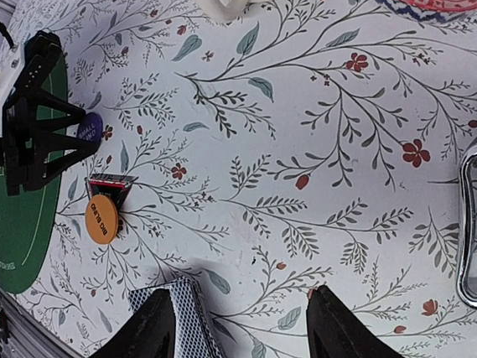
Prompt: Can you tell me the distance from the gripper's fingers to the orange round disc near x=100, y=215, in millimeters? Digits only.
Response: 209

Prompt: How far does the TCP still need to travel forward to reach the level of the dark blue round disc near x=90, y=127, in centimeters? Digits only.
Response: 20.9

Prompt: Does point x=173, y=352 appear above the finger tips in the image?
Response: no

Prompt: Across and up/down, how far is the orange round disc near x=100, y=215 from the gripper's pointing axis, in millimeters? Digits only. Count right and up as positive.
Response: [-134, -73]

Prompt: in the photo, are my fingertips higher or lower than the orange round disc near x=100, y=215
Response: lower

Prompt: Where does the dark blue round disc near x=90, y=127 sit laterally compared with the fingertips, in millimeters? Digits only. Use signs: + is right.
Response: -161

